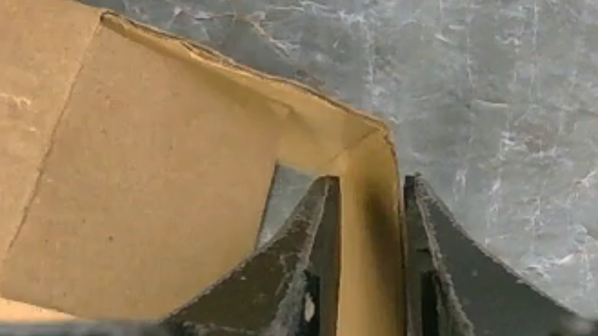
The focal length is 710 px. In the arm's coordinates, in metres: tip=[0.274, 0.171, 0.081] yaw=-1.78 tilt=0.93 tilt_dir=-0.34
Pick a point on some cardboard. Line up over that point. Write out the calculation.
Cardboard: pixel (22, 153)
Going straight down, the gripper lands at: (369, 196)
Offset right in the picture: about -0.059 m
Offset up in the picture: about 0.010 m
Picture right, in the arm's axes = (cos(yaw), sin(yaw)) = (cos(-1.78), sin(-1.78)) = (-0.208, -0.978)
Picture up, in the arm's axes = (-sin(yaw), cos(yaw)) = (0.978, -0.208)
Move = offset right * picture right + offset up * picture up = -0.059 * (-0.208, -0.978) + 0.010 * (0.978, -0.208) = (0.022, 0.056) m
Target = tip + move = (0.274, 0.171) + (0.022, 0.056) = (0.296, 0.227) m
Length of the move = sqrt(0.022^2 + 0.056^2) = 0.060 m
Lined up before moving (within 0.02 m)? 0.060 >= 0.02, so no
